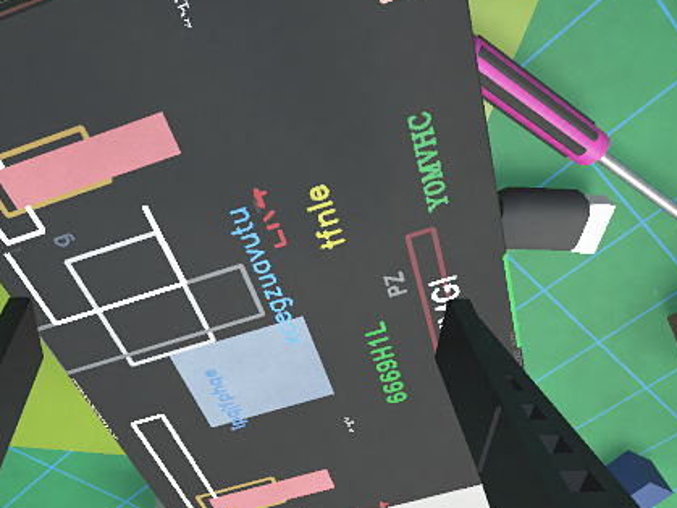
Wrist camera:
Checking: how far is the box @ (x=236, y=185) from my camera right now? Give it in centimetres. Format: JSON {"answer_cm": 15.7}
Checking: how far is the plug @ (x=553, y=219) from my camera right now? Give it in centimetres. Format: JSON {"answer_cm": 25.2}
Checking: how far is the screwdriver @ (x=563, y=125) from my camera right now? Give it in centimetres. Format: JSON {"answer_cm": 23.0}
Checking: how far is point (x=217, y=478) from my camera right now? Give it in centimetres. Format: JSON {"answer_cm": 22.8}
